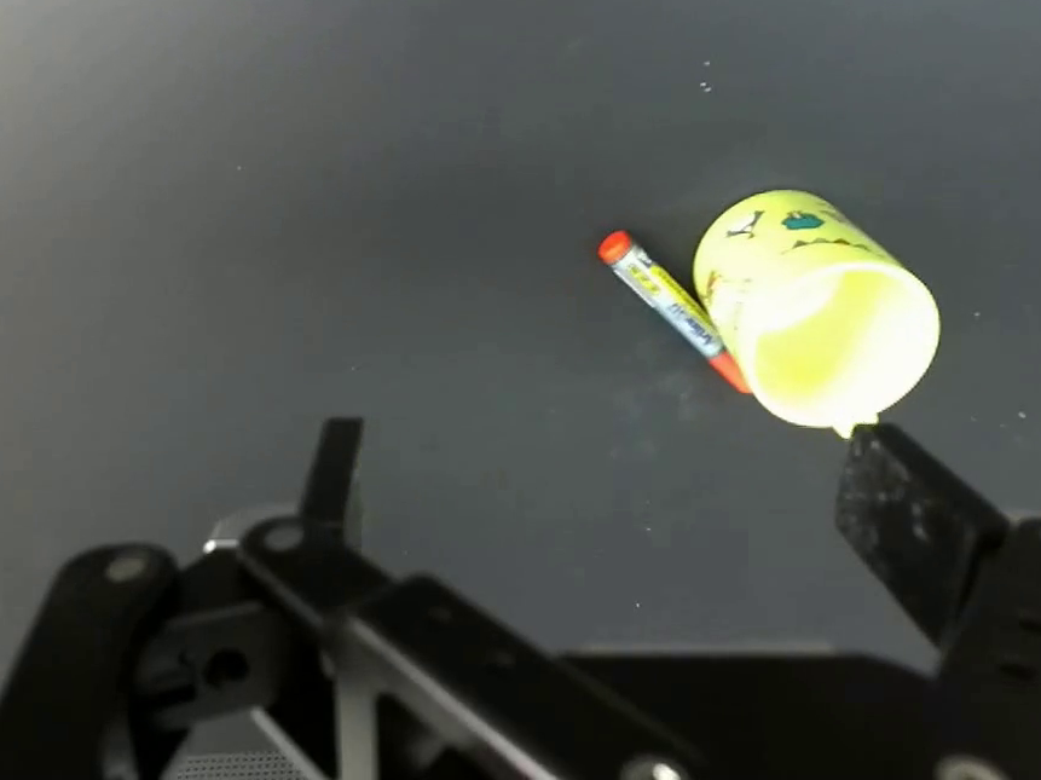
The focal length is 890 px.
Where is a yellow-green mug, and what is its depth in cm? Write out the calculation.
Location: (822, 310)
Opposite edges: (710, 228), (902, 396)
Apparent span = √((902 - 710)² + (396 - 228)²) = 255 px
Real span ≈ 12.4 cm
Depth = focal length · real span / apparent span = 890 · 12.4 / 255 = 43.3 cm
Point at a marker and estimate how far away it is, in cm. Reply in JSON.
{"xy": [629, 261], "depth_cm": 46.5}
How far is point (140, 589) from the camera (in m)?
0.103
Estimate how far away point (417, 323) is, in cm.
50.1
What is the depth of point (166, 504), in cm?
56.1
